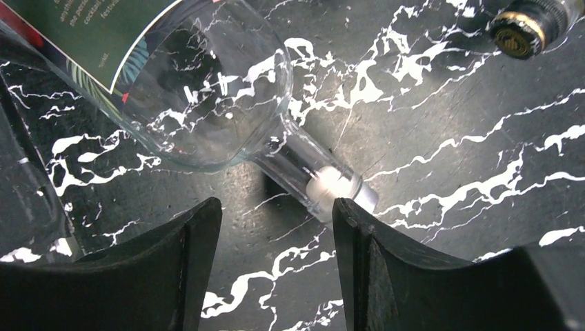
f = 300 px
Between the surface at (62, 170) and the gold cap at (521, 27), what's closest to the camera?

the gold cap at (521, 27)

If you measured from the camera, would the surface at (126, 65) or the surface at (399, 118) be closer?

the surface at (126, 65)

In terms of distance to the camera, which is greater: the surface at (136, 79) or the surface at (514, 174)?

the surface at (514, 174)

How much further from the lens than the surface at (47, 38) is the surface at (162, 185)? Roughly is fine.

10 centimetres

